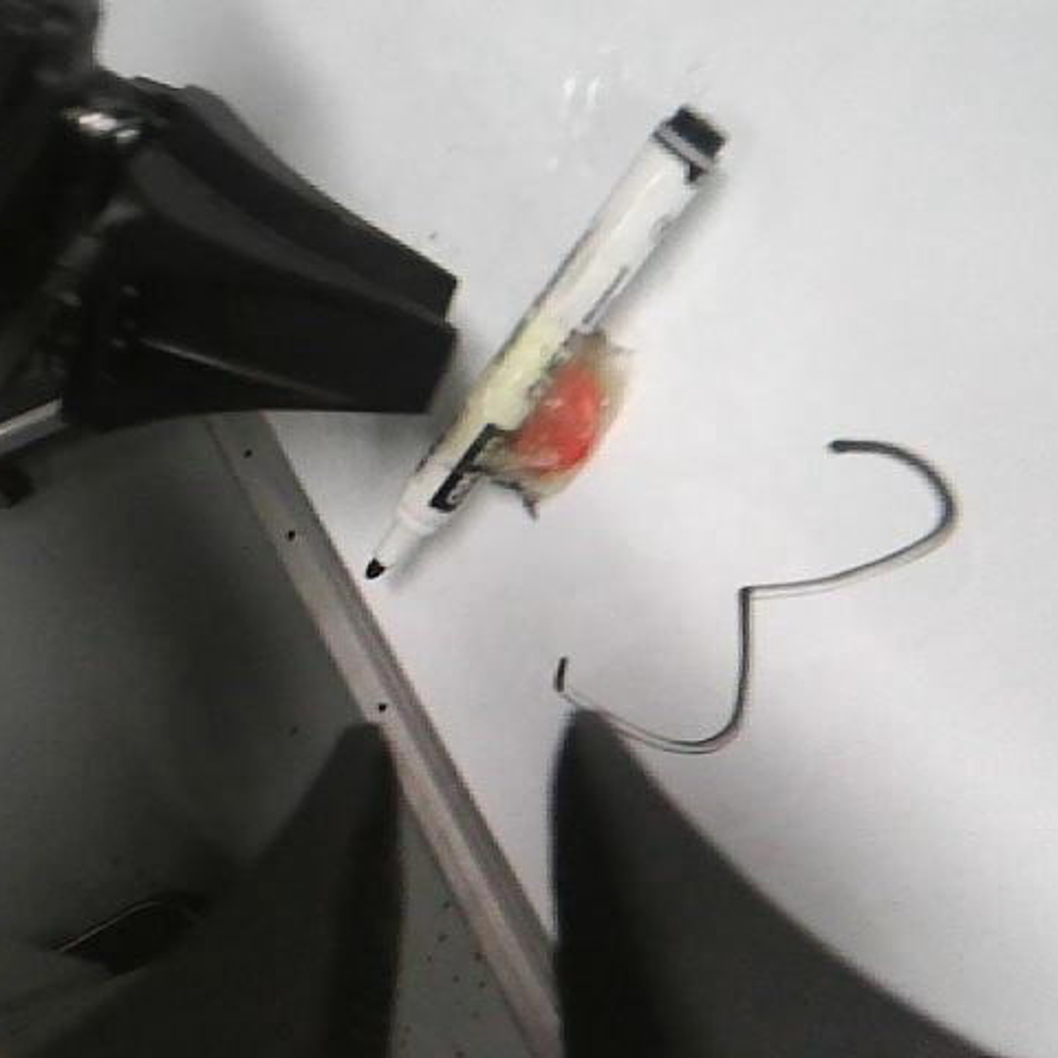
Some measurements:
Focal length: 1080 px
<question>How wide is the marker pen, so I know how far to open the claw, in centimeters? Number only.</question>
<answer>1.3</answer>
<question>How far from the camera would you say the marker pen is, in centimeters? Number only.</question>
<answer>23.8</answer>
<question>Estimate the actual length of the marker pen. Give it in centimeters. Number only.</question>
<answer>13.8</answer>
